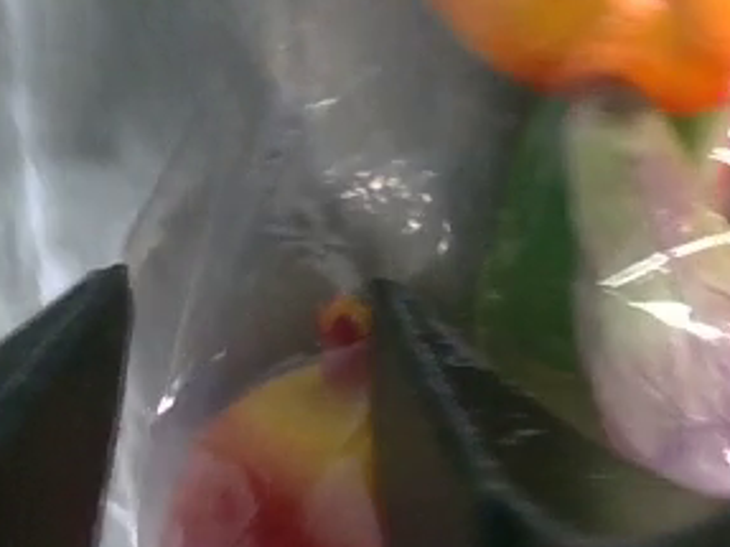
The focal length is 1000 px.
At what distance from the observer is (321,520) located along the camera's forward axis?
0.131 metres

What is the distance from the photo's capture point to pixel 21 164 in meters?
0.164

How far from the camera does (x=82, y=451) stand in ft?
0.357

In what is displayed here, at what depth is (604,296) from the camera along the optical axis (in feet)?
0.411

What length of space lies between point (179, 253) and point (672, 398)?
0.090m

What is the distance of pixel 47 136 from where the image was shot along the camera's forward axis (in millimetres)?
163

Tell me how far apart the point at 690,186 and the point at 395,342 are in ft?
0.138

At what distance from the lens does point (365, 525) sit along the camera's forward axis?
5.09 inches

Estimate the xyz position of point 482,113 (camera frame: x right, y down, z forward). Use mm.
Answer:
(20, -27, 168)

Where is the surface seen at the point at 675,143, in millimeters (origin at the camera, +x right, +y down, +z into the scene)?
(39, -17, 128)

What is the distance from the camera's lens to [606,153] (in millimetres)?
127

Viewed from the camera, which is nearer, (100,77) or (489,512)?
(489,512)

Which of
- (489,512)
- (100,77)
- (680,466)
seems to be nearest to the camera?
(489,512)

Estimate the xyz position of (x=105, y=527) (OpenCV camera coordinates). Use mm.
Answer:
(-53, 51, 204)

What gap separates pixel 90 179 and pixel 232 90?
29 millimetres

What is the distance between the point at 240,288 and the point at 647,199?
7.8 centimetres

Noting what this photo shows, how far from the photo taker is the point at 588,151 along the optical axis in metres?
0.128

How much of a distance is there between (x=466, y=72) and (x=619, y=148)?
0.047 m

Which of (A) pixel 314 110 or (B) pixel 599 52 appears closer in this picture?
(B) pixel 599 52

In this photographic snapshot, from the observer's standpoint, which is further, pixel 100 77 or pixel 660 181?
pixel 100 77

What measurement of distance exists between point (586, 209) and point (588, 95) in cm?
1.6

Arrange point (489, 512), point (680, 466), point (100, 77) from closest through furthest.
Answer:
point (489, 512)
point (680, 466)
point (100, 77)

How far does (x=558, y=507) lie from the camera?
7.4 centimetres
